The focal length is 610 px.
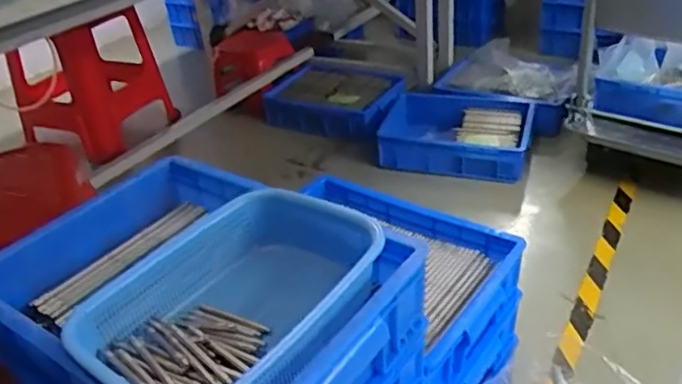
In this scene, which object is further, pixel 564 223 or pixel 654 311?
pixel 564 223

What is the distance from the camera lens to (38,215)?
811 mm

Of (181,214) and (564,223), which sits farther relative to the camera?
(564,223)

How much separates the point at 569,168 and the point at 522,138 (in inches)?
5.80

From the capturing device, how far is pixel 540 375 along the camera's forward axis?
1.02 metres

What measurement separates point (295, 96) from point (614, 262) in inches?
40.04

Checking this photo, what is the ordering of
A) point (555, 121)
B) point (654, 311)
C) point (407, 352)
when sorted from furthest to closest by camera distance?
1. point (555, 121)
2. point (654, 311)
3. point (407, 352)

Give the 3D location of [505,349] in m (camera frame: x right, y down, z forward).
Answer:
(0.263, 0.252, 0.982)

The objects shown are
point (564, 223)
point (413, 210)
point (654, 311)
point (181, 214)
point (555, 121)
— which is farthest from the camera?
point (555, 121)

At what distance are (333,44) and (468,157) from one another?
819 millimetres

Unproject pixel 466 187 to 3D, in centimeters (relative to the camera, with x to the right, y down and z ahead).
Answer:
(33.0, -1.2, 160.8)

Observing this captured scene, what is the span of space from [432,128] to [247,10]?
78.7 centimetres

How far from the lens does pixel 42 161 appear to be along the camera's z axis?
89.3cm

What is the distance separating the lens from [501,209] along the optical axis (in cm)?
151.6

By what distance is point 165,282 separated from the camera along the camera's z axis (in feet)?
2.22

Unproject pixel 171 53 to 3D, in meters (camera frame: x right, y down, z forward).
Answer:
(-0.653, -0.535, 2.360)

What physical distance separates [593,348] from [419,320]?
57.9cm

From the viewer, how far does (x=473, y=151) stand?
1.61m

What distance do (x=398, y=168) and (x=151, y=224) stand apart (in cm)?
98.4

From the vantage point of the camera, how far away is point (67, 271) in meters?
0.72

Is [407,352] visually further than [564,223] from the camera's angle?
No

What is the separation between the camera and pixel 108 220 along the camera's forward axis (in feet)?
2.42

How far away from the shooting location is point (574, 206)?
59.02 inches
